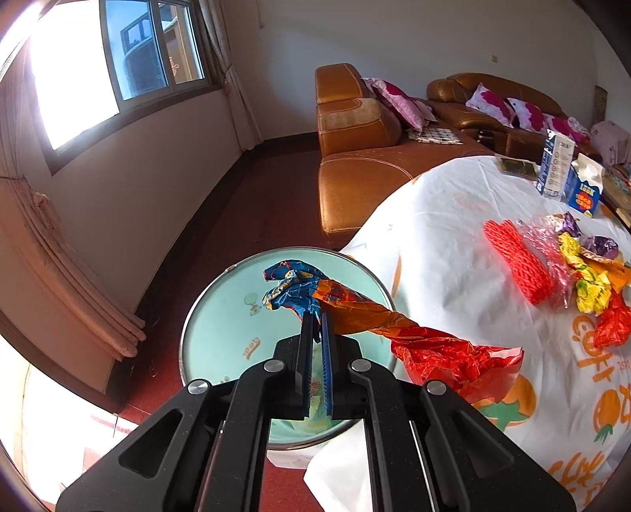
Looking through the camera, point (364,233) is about 0.604 m away.
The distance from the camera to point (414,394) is 0.069 m.
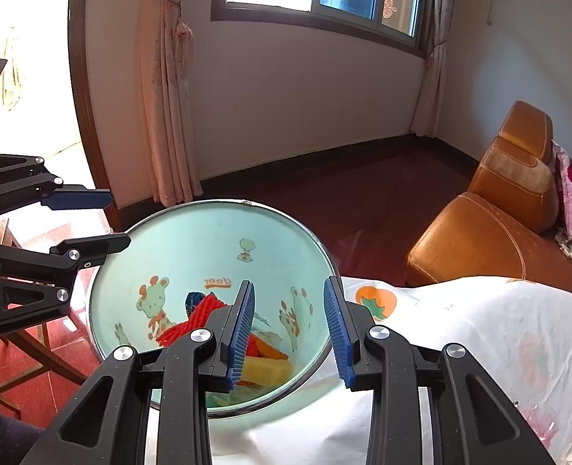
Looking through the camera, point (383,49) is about 1.353 m away.
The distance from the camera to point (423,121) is 1.990 m.
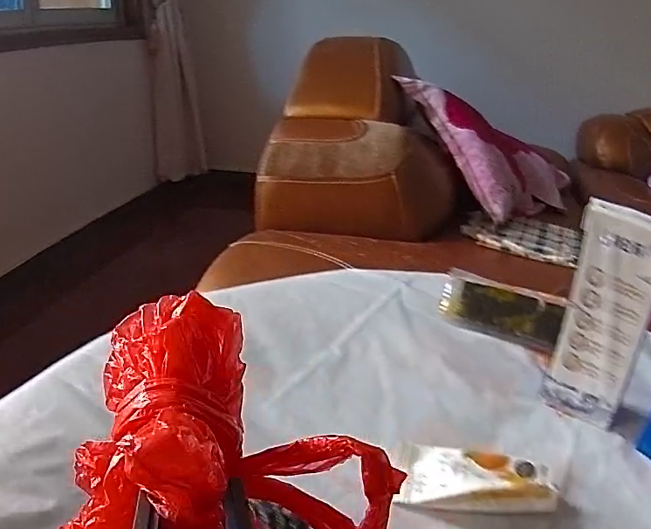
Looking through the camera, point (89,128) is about 1.994 m away.
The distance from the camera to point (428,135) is 1.481 m.
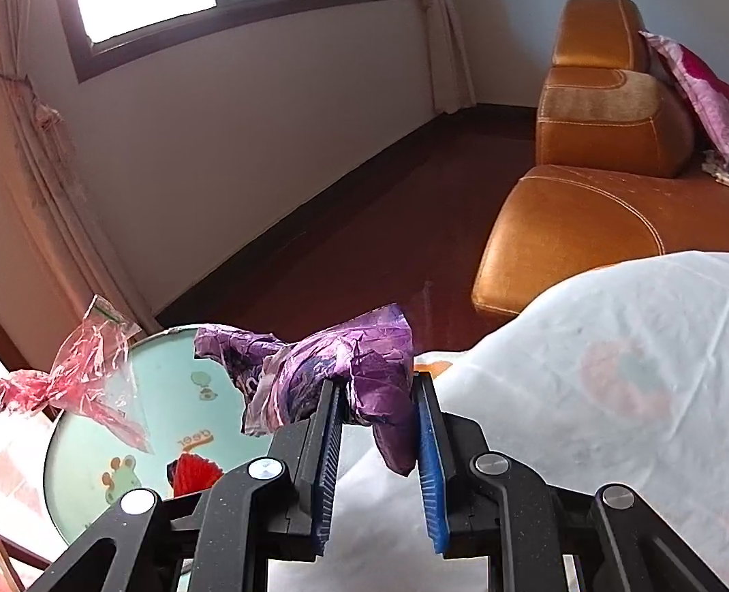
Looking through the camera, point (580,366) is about 0.228 m away.
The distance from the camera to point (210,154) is 1.254 m.
